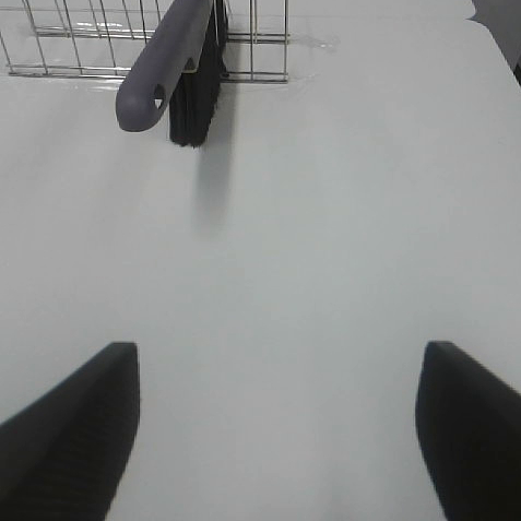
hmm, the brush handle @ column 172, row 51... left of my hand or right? Hmm, left.
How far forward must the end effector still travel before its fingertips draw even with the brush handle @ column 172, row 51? 31.4 cm along the approach axis.
